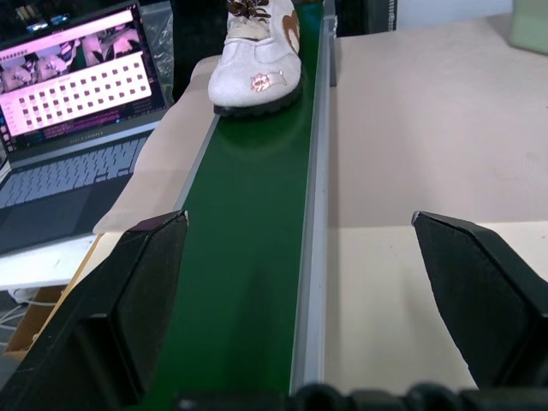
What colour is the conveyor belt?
Dark green

Of point column 38, row 62 and point column 118, row 257, which lies nearer to the camera? Tell me briefly.
Point column 118, row 257, I think.

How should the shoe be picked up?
Grip it gently by its sides

Let me know the depth of the green conveyor belt at column 249, row 258. Answer in a sentence.
It's roughly 17.1 centimetres from the lens.

What distance is point column 156, row 330 from the camera at? Tell me briefly.
Somewhere near 7.6 centimetres.

Give the depth of the laptop at column 78, row 112 relative to the camera. Answer in a sentence.
It's about 58.6 centimetres away.

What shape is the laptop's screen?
Rectangular

